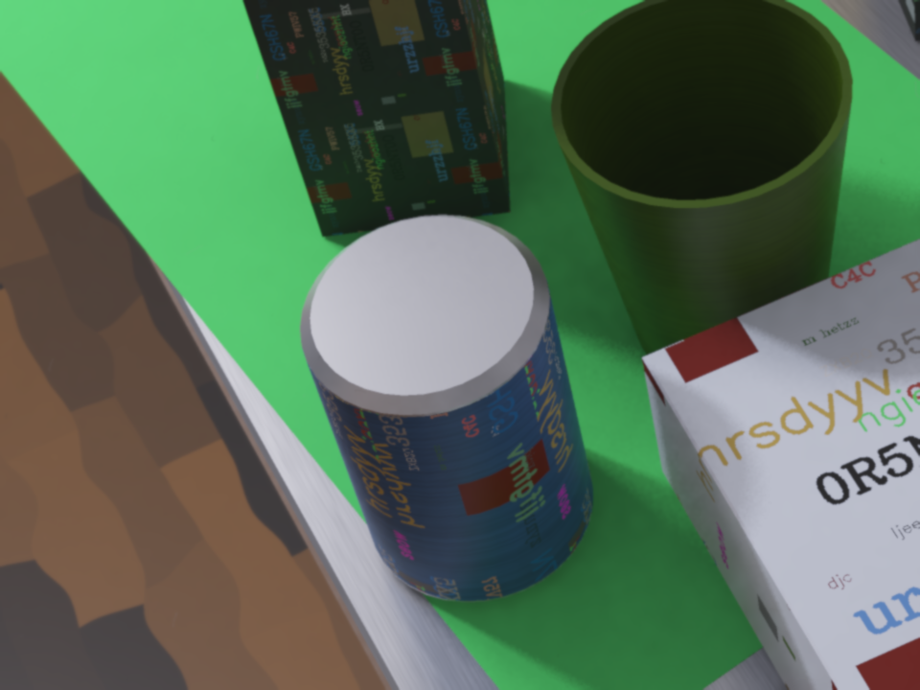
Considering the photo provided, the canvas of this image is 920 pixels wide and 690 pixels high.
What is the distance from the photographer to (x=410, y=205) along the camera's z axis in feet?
2.70

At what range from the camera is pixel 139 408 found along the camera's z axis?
6.202 ft

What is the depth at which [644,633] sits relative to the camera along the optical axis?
0.71 m

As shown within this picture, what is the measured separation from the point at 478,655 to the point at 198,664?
1.04m

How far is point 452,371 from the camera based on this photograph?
2.130 ft

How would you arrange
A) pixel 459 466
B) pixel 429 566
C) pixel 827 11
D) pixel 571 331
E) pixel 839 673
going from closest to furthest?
1. pixel 839 673
2. pixel 459 466
3. pixel 429 566
4. pixel 571 331
5. pixel 827 11

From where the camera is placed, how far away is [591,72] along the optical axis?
2.385 ft

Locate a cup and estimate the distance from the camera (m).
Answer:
[702, 139], 0.767 m

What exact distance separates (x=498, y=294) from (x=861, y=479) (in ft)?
0.38

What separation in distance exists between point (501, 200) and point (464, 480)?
0.577 feet

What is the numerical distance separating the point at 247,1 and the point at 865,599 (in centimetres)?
27.9

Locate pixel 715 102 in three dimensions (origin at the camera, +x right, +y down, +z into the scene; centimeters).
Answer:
(8.4, -8.0, 75.6)

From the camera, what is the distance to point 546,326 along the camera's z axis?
660mm

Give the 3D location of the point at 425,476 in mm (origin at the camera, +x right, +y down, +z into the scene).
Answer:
(-10, 39, 672)

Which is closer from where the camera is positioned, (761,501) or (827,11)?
(761,501)

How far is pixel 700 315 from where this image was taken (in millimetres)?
726

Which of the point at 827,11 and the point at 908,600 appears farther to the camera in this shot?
the point at 827,11

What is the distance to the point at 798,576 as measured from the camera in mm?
644
